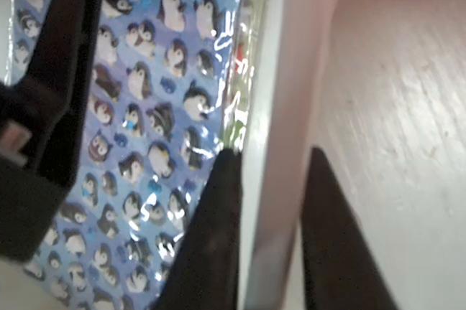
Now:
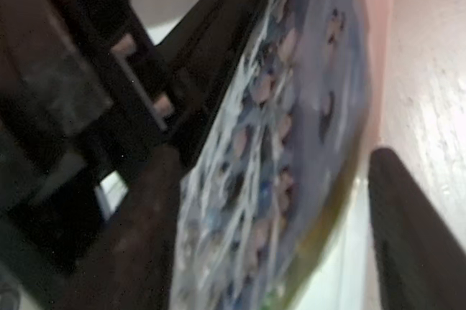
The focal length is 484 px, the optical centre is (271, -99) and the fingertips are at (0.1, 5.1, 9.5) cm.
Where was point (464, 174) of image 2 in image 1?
[418, 186]
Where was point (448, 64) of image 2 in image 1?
[387, 57]
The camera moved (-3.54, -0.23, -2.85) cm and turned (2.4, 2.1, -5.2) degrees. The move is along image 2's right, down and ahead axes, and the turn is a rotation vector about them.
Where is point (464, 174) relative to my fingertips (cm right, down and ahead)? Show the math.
In image 1: (418, 186)
Lens distortion: small
Without the rotation = (418, 186) rotated by (-2.4, -2.1, 5.2) degrees = (375, 223)
Parallax in x = 375 - 464 = -89 px
Pixels from centre = 375 - 271 = 104 px
Depth = (focal length * move right - pixels from centre * move ahead) / parallax = (484 * (-3.54) - 104 * (-2.85)) / (-89) = (-1713.36 - (-296.4)) / (-89) = -1416.96 / (-89) = 15.9 cm
Right of the camera: about 6.3 cm
Down from the camera: about 8.4 cm
Offset = (right, down, depth) - fingertips = (6.3, 8.4, 15.9) - (0.1, 5.1, 9.5) = (6.2, 3.3, 6.4) cm
If I closed now, would that point be between the fingertips? no
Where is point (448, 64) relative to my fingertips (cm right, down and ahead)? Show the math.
In image 1: (387, 57)
Lens distortion: small
Without the rotation = (387, 57) rotated by (-2.4, -2.1, 5.2) degrees = (354, 88)
Parallax in x = 354 - 448 = -94 px
Pixels from centre = 354 - 271 = 83 px
Depth = (focal length * move right - pixels from centre * move ahead) / parallax = (484 * (-3.54) - 83 * (-2.85)) / (-94) = (-1713.36 - (-236.55)) / (-94) = -1476.81 / (-94) = 15.7 cm
Right of the camera: about 5.7 cm
Down from the camera: about 4.9 cm
Offset = (right, down, depth) - fingertips = (5.7, 4.9, 15.7) - (0.1, 5.1, 9.5) = (5.6, -0.2, 6.2) cm
If I closed now, would that point be between the fingertips? no
